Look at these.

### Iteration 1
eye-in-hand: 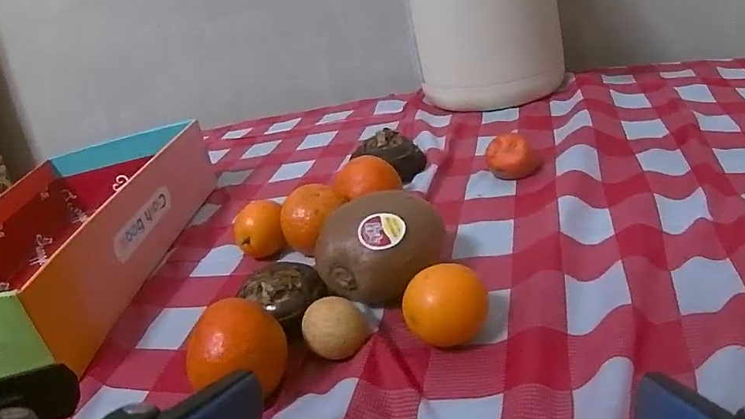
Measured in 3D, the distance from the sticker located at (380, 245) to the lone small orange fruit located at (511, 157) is 5.0 in.

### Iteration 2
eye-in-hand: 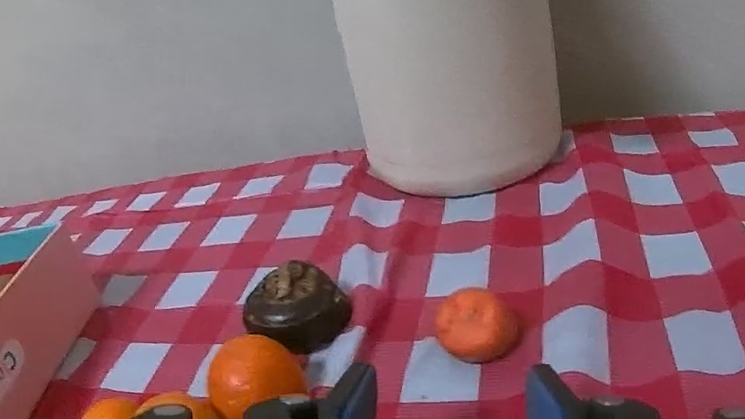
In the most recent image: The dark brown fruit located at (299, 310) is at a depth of 9.0 in.
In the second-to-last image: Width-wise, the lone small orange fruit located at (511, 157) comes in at 1.1 in.
